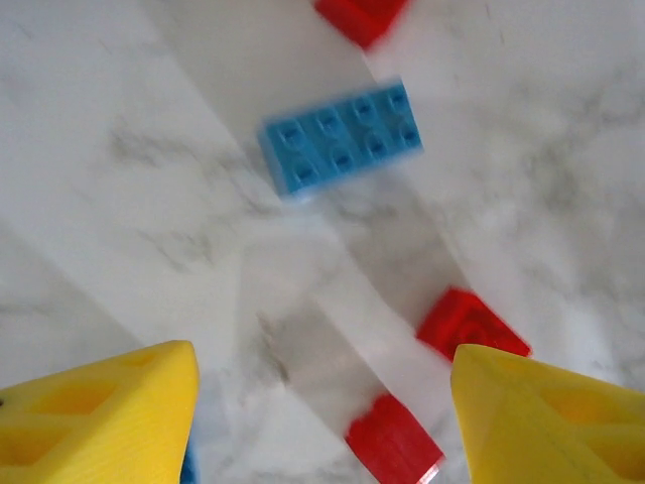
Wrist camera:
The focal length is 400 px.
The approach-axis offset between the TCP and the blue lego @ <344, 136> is 8.7 centimeters.
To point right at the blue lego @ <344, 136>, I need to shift 0.7 centimeters to the right and 3.2 centimeters up.
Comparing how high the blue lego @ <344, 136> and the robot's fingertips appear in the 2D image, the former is higher.
